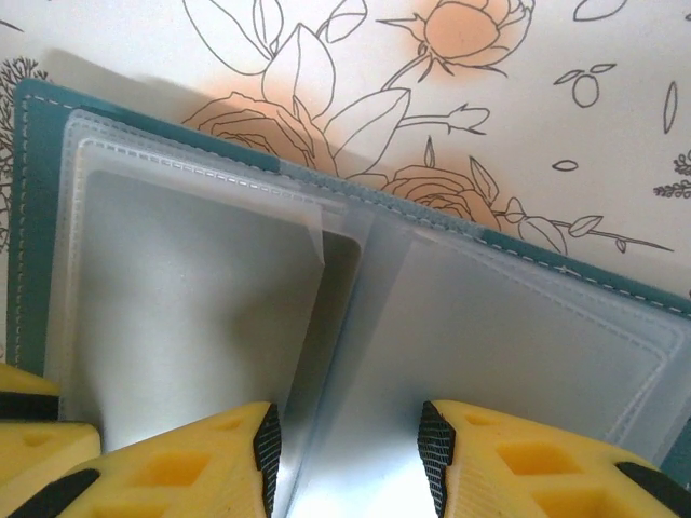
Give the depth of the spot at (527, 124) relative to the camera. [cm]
Looks like 7.9 cm.
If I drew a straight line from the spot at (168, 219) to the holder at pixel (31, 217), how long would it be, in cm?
Roughly 3.7 cm in a straight line.
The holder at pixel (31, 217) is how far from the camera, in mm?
Its depth is about 94 mm.
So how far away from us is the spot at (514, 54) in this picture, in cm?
Approximately 7.7 cm.
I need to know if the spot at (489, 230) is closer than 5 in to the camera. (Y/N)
Y.
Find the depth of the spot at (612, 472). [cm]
I'd say 6.0 cm.
